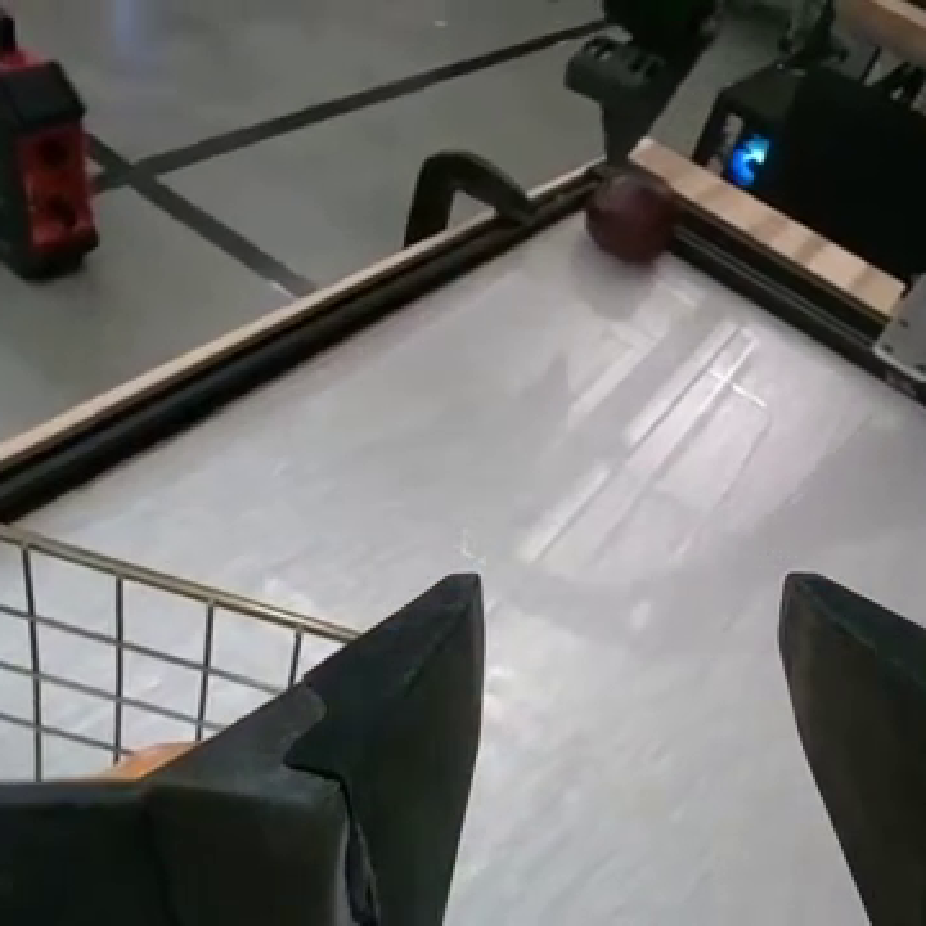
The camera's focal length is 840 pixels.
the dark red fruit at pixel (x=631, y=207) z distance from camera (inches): 26.3
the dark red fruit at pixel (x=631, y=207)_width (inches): 2.8
